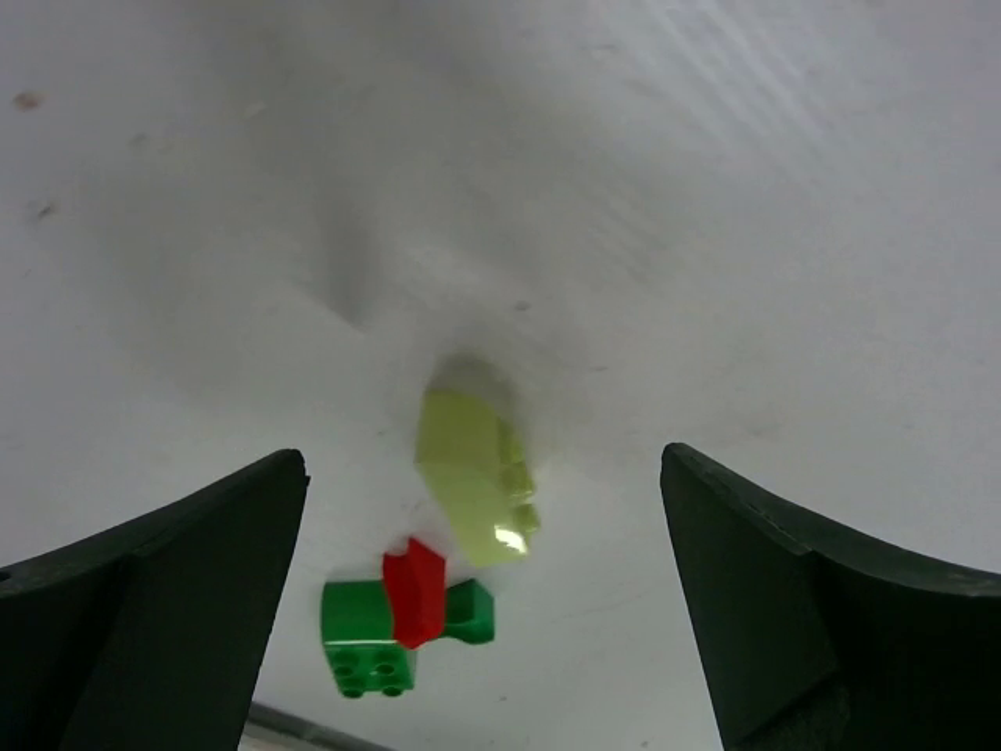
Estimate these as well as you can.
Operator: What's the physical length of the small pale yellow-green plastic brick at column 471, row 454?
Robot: 0.057 m
